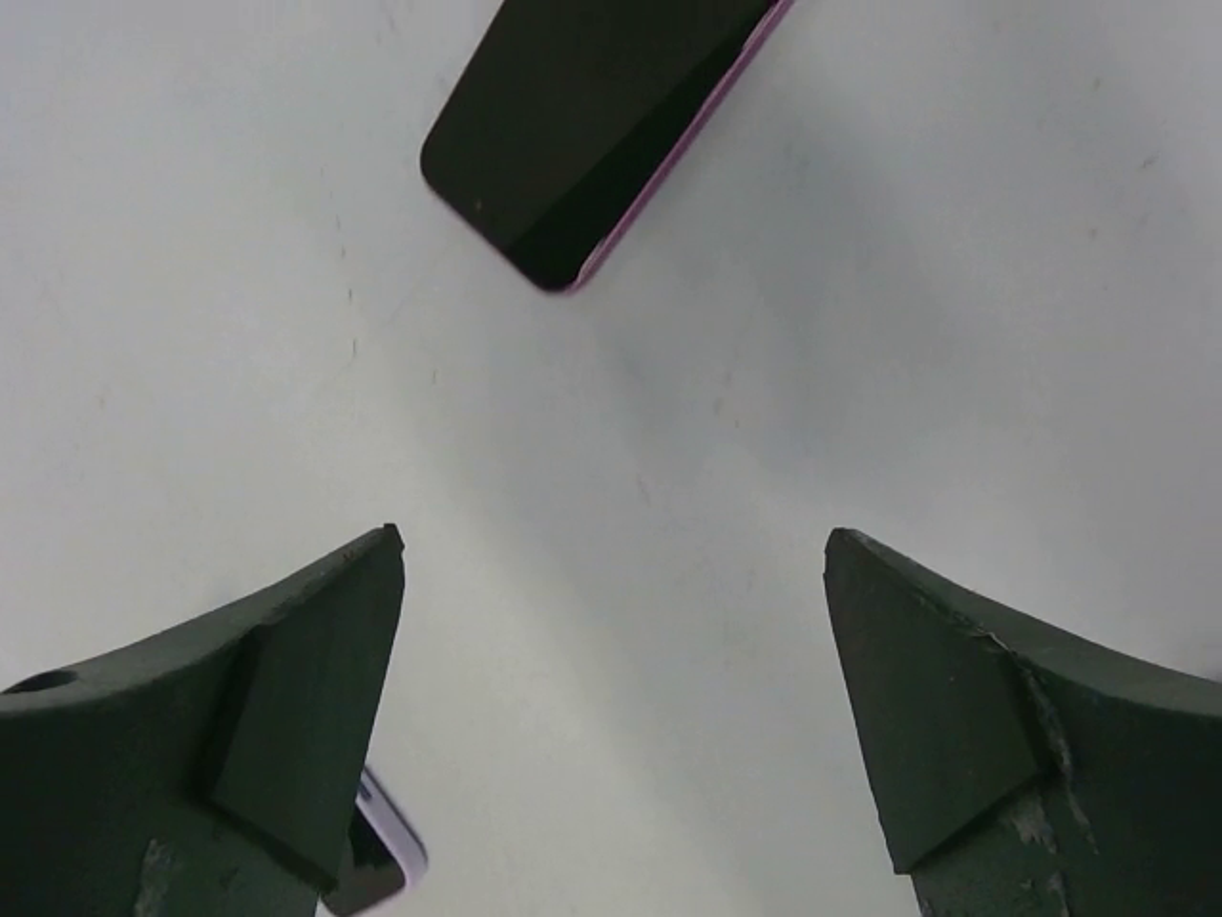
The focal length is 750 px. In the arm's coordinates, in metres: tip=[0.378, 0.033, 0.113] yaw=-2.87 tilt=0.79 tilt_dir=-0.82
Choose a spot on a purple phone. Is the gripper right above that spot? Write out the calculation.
Purple phone: at (579, 104)
Going straight down, the gripper lands at: (743, 461)
Offset right in the picture ~ -0.047 m
Offset up in the picture ~ 0.104 m
Picture right, in the arm's axes = (cos(yaw), sin(yaw)) = (cos(-2.87), sin(-2.87)) = (-0.963, -0.268)
Picture up, in the arm's axes = (-sin(yaw), cos(yaw)) = (0.268, -0.963)
Move = offset right * picture right + offset up * picture up = -0.047 * (-0.963, -0.268) + 0.104 * (0.268, -0.963) = (0.073, -0.088) m
Target = tip + move = (0.378, 0.033) + (0.073, -0.088) = (0.451, -0.055) m
Distance to move = sqrt(0.073**2 + (-0.088)**2) = 0.114 m
Lined up (within 0.02 m)? 0.114 >= 0.02, so no
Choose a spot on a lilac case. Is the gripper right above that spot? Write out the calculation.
Lilac case: at (592, 266)
Going straight down, the gripper lands at: (743, 461)
Offset right in the picture ~ -0.048 m
Offset up in the picture ~ 0.059 m
Picture right, in the arm's axes = (cos(yaw), sin(yaw)) = (cos(-2.87), sin(-2.87)) = (-0.963, -0.268)
Picture up, in the arm's axes = (-sin(yaw), cos(yaw)) = (0.268, -0.963)
Move = offset right * picture right + offset up * picture up = -0.048 * (-0.963, -0.268) + 0.059 * (0.268, -0.963) = (0.062, -0.044) m
Target = tip + move = (0.378, 0.033) + (0.062, -0.044) = (0.440, -0.011) m
Distance to move = sqrt(0.062**2 + (-0.044)**2) = 0.076 m
Lined up (within 0.02 m)? 0.076 >= 0.02, so no
